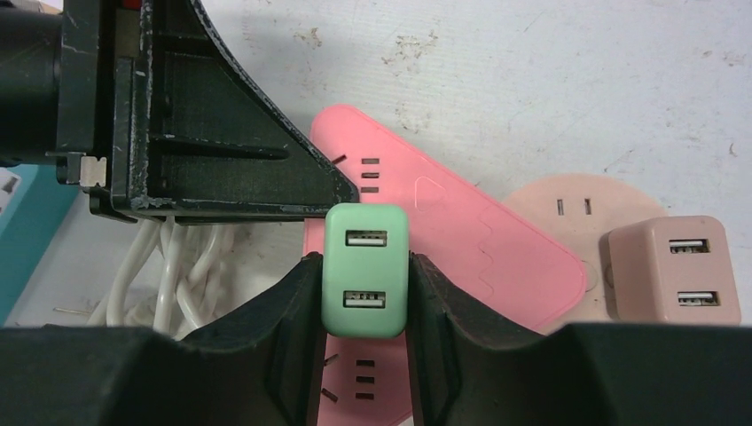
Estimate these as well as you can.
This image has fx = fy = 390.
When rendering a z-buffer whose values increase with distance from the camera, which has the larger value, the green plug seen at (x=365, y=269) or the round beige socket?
The round beige socket.
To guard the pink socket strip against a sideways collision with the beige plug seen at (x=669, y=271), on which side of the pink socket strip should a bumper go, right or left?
Right.
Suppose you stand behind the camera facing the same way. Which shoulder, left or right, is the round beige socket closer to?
Right.
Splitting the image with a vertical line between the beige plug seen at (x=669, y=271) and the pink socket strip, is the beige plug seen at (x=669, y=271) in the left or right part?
Right.
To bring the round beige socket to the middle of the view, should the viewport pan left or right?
Right.
